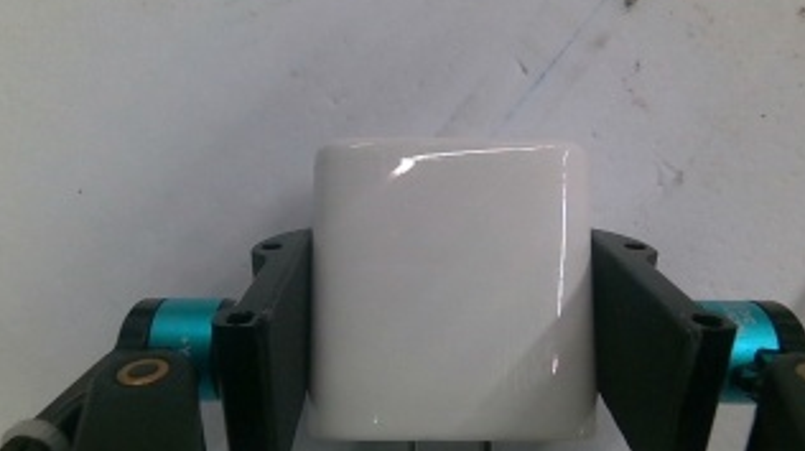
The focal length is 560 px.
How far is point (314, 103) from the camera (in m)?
0.115
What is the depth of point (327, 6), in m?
0.119
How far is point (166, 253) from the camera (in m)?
0.109
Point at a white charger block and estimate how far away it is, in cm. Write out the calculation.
Location: (452, 271)
Endpoints: (452, 141), (452, 439)
Span in pixels = 439 - 141 = 298 px
Real span ≈ 4.4 cm
Distance from the camera = focal length * real span / span in pixels = 560 * 4.4 / 298 = 8.3 cm
